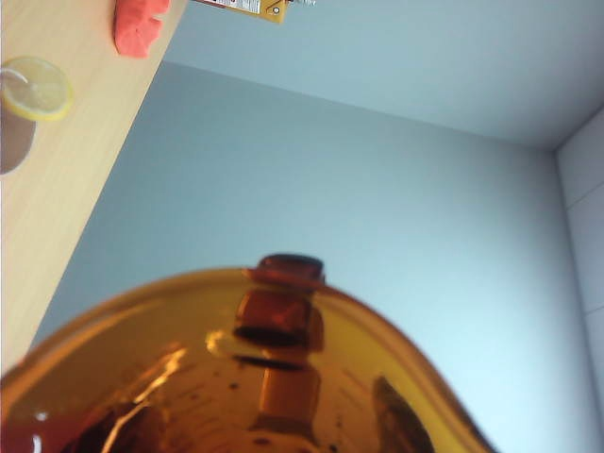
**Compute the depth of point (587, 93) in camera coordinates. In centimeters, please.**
The depth is 222.2 cm.

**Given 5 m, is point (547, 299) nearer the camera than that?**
Yes.

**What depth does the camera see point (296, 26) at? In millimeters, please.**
Roughly 2134 mm from the viewpoint.

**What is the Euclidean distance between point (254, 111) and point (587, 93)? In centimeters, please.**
roughly 174.2 cm

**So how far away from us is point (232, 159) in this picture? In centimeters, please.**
It's about 217.1 cm away.

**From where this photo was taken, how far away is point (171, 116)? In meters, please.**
2.239 m or so.

